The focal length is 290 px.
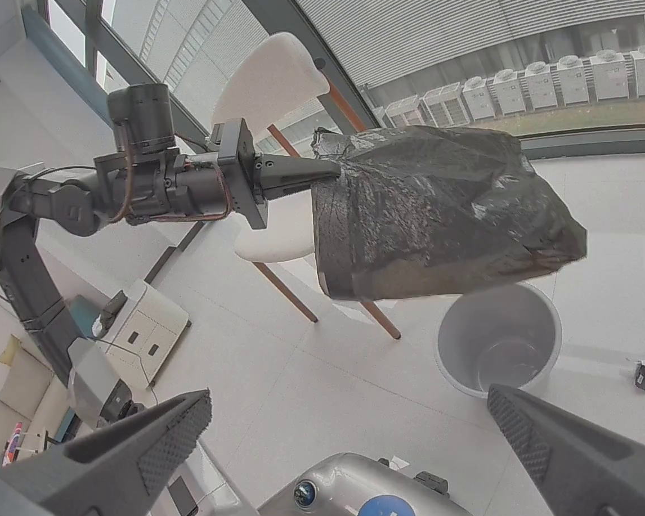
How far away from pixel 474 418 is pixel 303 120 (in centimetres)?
148.2

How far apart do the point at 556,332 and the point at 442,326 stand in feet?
0.689

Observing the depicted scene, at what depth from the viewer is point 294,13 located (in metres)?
0.911

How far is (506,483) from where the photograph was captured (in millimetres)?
420

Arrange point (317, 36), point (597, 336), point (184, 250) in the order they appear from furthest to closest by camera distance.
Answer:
point (184, 250), point (317, 36), point (597, 336)

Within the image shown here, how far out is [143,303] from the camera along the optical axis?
5.379 ft

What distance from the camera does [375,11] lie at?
2.694ft

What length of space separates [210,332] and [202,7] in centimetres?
166.1

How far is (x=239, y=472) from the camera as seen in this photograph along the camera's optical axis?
2.719 ft

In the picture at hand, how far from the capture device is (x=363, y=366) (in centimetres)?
81.8

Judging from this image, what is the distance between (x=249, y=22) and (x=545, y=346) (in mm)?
1564

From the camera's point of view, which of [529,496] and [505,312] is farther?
[505,312]

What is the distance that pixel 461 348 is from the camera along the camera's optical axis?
0.555 m

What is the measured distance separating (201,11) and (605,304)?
192.8 cm

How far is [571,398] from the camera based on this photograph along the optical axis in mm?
437

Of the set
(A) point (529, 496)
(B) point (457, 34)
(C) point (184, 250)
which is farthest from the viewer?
(C) point (184, 250)

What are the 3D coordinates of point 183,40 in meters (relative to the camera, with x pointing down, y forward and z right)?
(-1.212, 1.326, -0.807)

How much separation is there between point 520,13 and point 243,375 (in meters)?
1.596

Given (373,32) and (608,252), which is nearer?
(608,252)

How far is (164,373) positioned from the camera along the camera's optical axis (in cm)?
160.0

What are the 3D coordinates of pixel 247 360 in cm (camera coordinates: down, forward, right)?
(42.7, 117.0, -31.6)

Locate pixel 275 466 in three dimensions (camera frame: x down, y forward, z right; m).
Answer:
(0.625, 0.770, -0.151)

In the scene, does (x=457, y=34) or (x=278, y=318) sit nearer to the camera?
(x=457, y=34)
